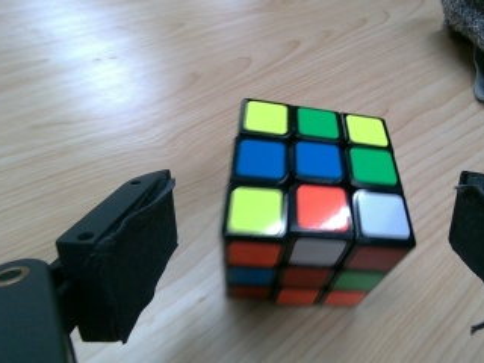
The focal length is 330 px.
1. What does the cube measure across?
2.0 in.
